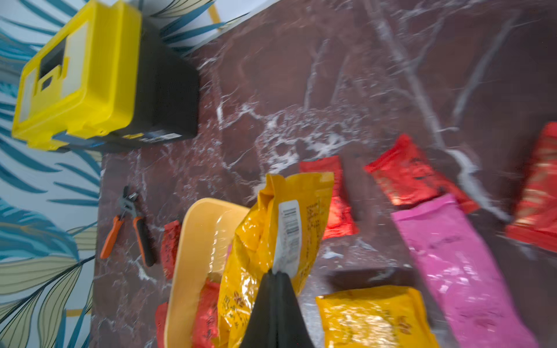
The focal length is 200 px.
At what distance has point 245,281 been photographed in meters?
0.096

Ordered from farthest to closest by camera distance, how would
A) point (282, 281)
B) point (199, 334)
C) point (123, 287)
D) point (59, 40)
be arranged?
1. point (123, 287)
2. point (59, 40)
3. point (199, 334)
4. point (282, 281)

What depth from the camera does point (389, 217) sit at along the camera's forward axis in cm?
23.8

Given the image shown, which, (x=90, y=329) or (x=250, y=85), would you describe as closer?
(x=250, y=85)

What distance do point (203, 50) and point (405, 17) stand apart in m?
0.371

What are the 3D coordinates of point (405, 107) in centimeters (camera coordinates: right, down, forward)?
(16.4, -7.3, 24.2)

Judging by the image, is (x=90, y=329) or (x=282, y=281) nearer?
(x=282, y=281)

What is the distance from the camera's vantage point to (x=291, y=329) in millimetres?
62

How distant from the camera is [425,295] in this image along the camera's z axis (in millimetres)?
215

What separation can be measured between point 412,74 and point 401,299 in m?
0.241

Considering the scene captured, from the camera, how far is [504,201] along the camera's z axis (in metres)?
0.194

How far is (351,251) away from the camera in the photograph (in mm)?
253

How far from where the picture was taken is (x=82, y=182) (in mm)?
593

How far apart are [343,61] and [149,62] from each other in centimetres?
29.7

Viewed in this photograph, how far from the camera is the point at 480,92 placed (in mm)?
211

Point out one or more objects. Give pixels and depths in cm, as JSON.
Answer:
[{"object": "orange-yellow tea bag", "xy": [271, 235], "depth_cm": 8.8}]

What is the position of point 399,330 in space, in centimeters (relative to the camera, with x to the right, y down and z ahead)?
(12.7, 15.0, 19.7)

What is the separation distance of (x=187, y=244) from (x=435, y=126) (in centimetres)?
36.6
